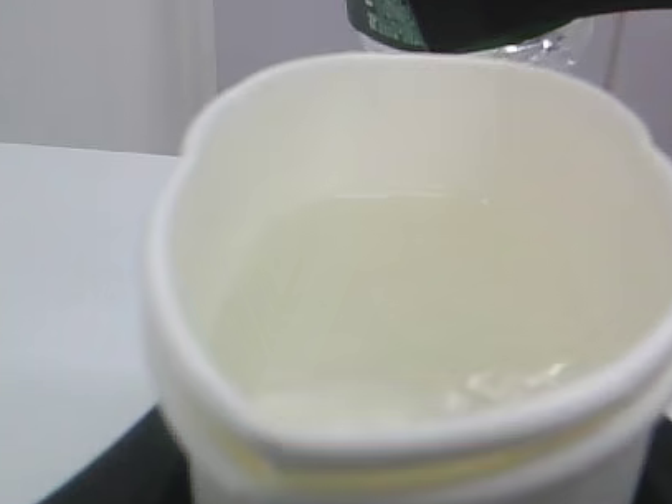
For the point at (x=345, y=263) and the point at (x=170, y=136), which is farther from the camera? Reply in plain English.
Answer:
Farther: the point at (x=170, y=136)
Please determine whether the point at (x=661, y=61) is closer to the camera than the point at (x=195, y=392). Answer yes or no.
Answer:
No
Find the distance between the point at (x=428, y=12) and the point at (x=170, y=136). Round it. Reply in plain English.
Answer:
My estimate is 123 cm.
How much is the distance from the point at (x=342, y=263) to the point at (x=600, y=280)? Round it. Reply in plain English.
Answer:
It's about 4 cm.
Ranking the point at (x=342, y=263) and the point at (x=428, y=12) by distance from the camera, which comes out farther? Reply in plain English.
Answer:
Probably the point at (x=428, y=12).
Let me check the distance from the point at (x=661, y=61) to the point at (x=345, y=263). Round it. Reply in plain English.
Answer:
About 164 cm, straight-line.
